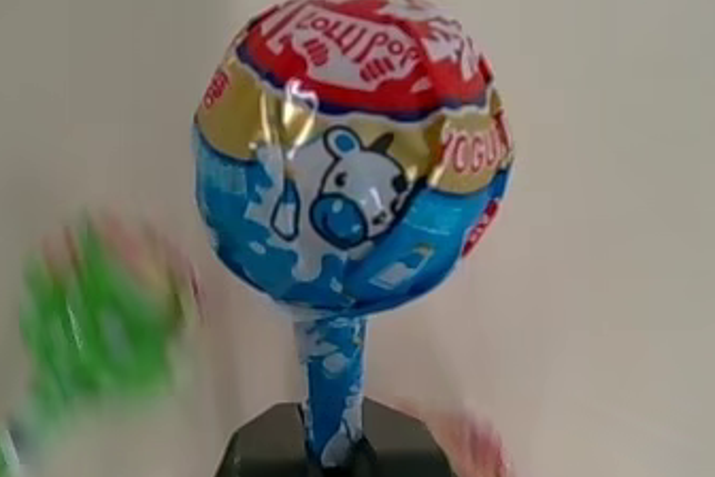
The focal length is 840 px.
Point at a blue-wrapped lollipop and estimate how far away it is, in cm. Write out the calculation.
Position in the image: (354, 179)
Endpoints: (194, 119), (445, 275)
Apparent size = sqrt((445 - 194)**2 + (275 - 119)**2) = 296 px
Actual size ~ 2.7 cm
Distance from the camera = focal length * actual size / apparent size = 840 * 2.7 / 296 = 7.7 cm
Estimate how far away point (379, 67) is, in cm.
7.2
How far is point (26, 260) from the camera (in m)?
0.136
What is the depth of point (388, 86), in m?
0.072
